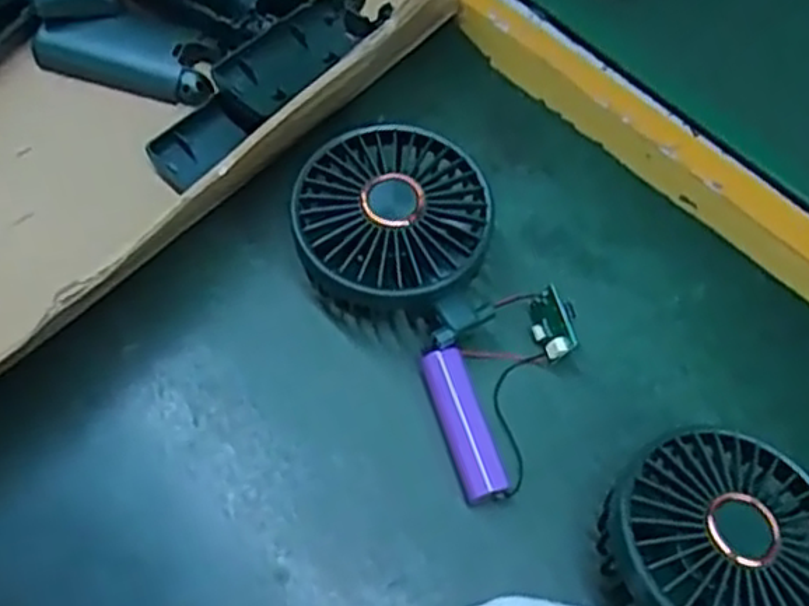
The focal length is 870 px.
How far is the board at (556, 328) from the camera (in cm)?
39.0
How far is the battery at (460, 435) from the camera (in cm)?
37.3
